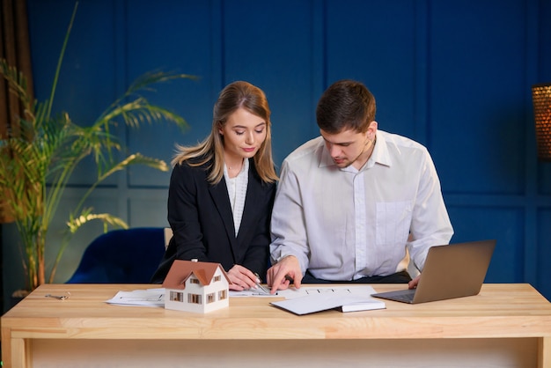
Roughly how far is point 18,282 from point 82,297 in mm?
2857

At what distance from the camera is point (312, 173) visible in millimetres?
2973

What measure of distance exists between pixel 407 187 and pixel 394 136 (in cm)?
25

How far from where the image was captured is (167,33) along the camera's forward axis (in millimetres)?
4770

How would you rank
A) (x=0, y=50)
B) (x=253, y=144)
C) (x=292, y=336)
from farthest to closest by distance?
(x=0, y=50) > (x=253, y=144) > (x=292, y=336)

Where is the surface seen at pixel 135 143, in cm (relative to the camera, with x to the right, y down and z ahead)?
(-94, -28, 485)

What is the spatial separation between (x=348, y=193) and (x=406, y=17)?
2.10 metres

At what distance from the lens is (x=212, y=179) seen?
289 cm

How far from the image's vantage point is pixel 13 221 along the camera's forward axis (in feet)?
15.9

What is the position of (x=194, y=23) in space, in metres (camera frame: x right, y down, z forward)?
(-0.54, -1.06, 4.75)

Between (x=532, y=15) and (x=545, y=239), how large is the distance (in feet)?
4.69

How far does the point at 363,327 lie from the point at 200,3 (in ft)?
10.5

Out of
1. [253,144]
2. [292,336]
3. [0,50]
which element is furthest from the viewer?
[0,50]

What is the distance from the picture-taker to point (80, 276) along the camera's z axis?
3459 millimetres

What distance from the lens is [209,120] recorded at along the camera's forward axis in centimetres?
482

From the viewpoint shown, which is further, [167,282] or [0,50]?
[0,50]

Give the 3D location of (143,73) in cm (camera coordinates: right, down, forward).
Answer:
(-89, -74, 479)

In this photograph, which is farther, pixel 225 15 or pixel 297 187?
pixel 225 15

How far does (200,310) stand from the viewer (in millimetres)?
2119

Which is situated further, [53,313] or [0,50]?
[0,50]

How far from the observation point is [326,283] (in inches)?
118

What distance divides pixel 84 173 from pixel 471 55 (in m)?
2.70

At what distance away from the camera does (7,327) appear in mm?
2070
